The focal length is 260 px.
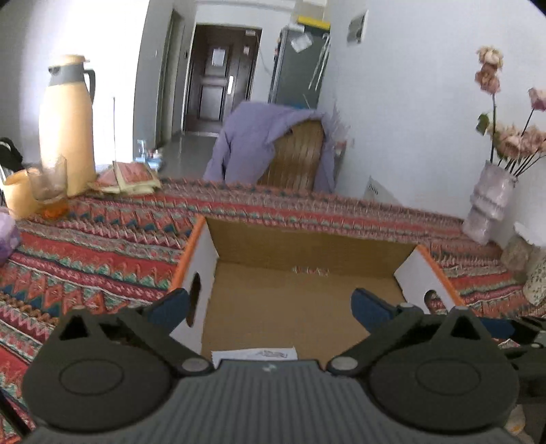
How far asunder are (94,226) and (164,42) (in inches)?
129.13

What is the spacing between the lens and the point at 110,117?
2.103m

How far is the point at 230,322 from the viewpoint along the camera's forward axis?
270mm

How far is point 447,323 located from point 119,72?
9.478 feet

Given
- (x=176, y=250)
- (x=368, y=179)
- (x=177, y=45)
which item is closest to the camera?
(x=176, y=250)

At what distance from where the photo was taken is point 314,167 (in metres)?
1.161

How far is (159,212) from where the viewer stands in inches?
17.38

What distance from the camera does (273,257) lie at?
0.356 metres

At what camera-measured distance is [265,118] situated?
3.545ft

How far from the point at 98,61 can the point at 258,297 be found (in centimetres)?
289.9

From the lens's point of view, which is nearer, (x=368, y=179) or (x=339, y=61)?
(x=368, y=179)

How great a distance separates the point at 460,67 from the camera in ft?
2.324

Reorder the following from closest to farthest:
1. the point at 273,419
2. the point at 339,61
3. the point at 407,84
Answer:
the point at 273,419 < the point at 407,84 < the point at 339,61

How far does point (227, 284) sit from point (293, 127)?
95.6 centimetres

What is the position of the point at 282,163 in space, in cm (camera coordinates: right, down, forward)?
(5.4, -29.7, 114.6)

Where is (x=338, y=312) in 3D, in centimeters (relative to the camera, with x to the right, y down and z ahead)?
(8.8, 10.9, 31.0)

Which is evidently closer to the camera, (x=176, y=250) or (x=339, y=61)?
(x=176, y=250)

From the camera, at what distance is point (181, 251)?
359 millimetres

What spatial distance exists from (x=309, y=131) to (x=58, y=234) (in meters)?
1.048

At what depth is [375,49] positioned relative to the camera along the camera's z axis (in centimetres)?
140.5

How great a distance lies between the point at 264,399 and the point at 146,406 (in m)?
0.026

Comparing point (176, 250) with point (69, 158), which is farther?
point (69, 158)

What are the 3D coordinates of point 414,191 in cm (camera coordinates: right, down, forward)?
(71.7, -18.1, 111.7)
